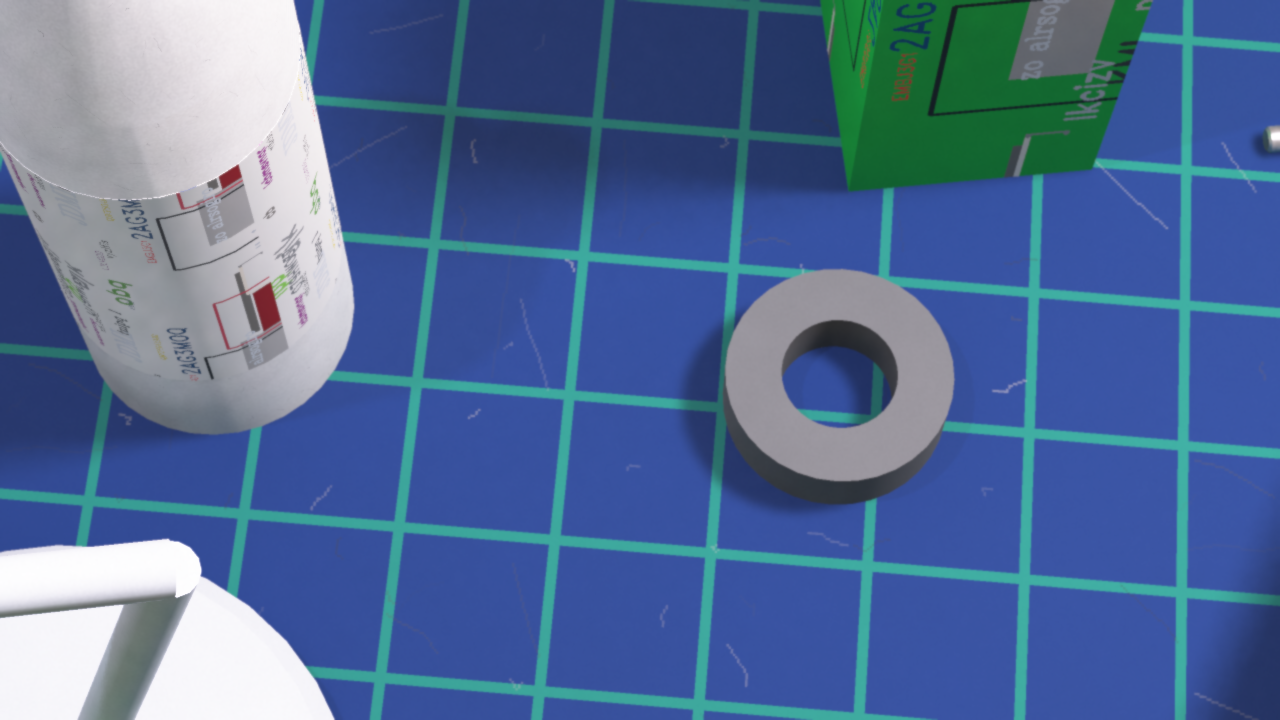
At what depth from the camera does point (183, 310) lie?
0.699m

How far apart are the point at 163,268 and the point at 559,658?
16.0cm

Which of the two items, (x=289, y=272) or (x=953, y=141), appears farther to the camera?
(x=953, y=141)

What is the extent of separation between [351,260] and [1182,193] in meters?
0.240

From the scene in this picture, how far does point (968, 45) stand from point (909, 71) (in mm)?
19

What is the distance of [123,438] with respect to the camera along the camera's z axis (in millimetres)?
778

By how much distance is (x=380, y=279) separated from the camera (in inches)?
31.38

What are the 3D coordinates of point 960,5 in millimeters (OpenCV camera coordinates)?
(82, -90, 713)

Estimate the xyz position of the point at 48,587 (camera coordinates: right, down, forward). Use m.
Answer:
(-0.114, 0.044, 0.540)

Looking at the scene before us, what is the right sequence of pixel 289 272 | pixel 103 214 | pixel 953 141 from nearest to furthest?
pixel 103 214 < pixel 289 272 < pixel 953 141

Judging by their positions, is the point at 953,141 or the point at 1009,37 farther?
the point at 953,141

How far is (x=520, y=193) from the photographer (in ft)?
2.651

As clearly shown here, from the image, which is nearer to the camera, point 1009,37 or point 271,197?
point 271,197

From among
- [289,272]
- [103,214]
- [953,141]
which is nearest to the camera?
[103,214]

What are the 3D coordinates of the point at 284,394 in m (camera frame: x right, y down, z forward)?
(-0.098, 0.009, 0.769)

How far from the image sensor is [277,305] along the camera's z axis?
2.359 ft

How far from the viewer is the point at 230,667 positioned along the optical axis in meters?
0.734

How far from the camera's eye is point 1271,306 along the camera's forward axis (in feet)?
2.614

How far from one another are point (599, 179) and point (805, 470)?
4.45 inches

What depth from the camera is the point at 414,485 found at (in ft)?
2.537

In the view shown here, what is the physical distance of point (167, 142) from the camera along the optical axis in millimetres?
618

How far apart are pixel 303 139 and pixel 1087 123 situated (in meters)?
0.234

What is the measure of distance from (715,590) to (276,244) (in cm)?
16.0
